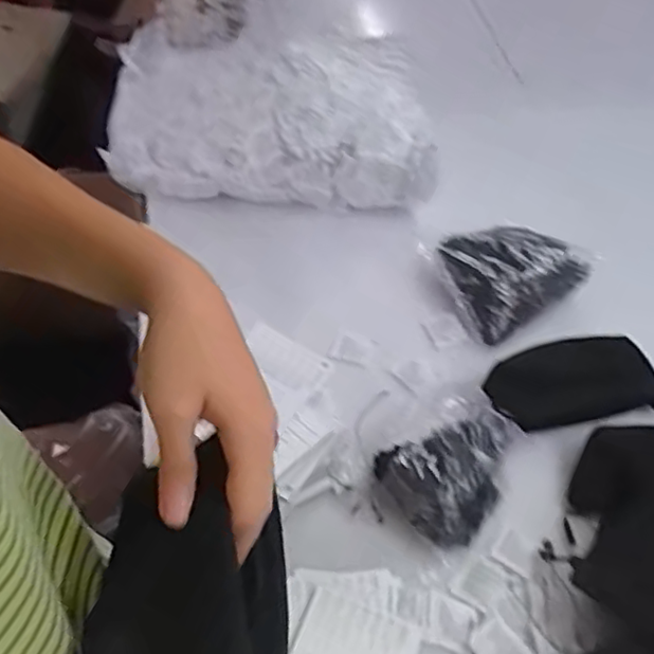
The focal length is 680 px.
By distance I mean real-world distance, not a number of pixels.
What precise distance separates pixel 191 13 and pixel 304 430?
0.910m

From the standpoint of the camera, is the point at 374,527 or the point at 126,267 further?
the point at 374,527

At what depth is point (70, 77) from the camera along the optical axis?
214.4 centimetres

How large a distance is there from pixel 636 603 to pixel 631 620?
1.5cm

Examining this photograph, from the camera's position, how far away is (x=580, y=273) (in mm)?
797

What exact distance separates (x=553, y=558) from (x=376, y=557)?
0.152 meters

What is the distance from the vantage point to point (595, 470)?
648 millimetres

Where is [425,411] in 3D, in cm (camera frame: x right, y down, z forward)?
(9.9, 8.4, 68.1)

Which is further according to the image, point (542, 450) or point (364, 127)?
point (364, 127)

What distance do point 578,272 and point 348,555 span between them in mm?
431

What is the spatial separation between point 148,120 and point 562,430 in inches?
24.39

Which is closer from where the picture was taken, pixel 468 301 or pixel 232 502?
pixel 232 502

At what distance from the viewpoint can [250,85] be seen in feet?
2.833

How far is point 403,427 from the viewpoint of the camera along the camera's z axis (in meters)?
0.676

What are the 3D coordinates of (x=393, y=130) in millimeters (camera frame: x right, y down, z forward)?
(82, -244, 845)

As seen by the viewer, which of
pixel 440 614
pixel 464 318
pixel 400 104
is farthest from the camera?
pixel 400 104

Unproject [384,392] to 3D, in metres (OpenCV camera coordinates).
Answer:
(0.061, 0.069, 0.722)

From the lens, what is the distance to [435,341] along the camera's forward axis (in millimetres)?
760

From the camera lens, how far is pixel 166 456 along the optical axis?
0.331m

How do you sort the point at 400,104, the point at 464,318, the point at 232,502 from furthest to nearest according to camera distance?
the point at 400,104
the point at 464,318
the point at 232,502

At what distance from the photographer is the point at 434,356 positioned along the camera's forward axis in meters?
0.740

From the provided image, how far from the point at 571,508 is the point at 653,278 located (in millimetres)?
1313

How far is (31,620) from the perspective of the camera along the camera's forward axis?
29.4 cm
